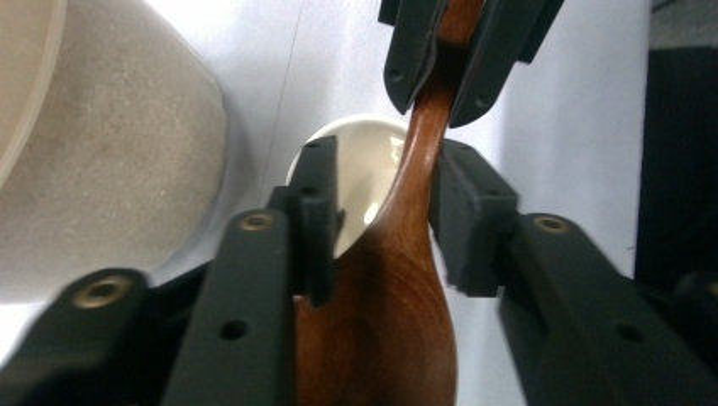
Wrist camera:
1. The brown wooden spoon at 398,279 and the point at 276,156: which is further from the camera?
point at 276,156
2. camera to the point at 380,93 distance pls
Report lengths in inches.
8.6
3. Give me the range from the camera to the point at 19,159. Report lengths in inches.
4.4
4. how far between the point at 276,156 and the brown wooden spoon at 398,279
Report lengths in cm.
15.0
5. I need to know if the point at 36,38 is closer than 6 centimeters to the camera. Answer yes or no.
no
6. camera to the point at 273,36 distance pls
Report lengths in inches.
9.6
